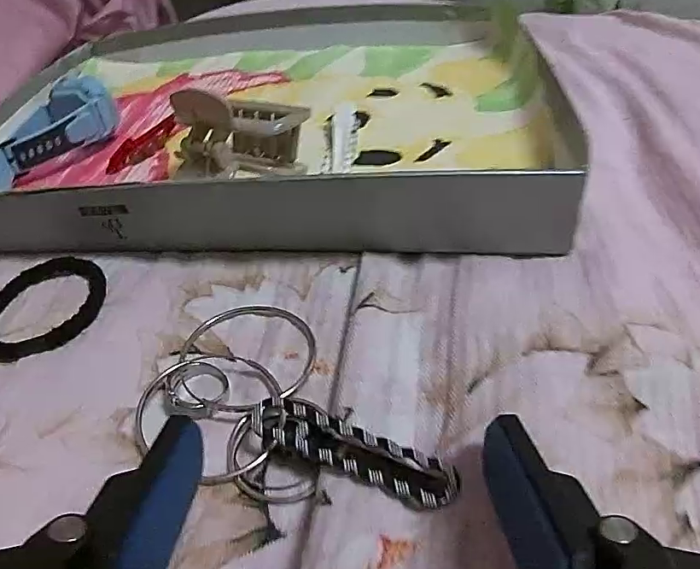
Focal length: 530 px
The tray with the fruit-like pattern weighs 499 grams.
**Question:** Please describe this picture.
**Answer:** A gripper is positioned over metal rings attached to a black and white strap on a pink patterned cloth, with a black band to the left and a grey-sided tray of small items, including a beige claw clip, behind.

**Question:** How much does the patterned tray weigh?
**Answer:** The patterned tray weighs 499 grams.

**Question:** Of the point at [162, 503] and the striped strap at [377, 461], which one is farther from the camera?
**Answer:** the striped strap at [377, 461]

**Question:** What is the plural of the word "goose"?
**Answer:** The plural of "goose" is "geese".

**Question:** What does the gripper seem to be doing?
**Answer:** It seems to be about to pick up the bunch of rings with the strap, perhaps to put it in the tray.

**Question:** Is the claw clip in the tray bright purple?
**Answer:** No, the claw clip is beige.

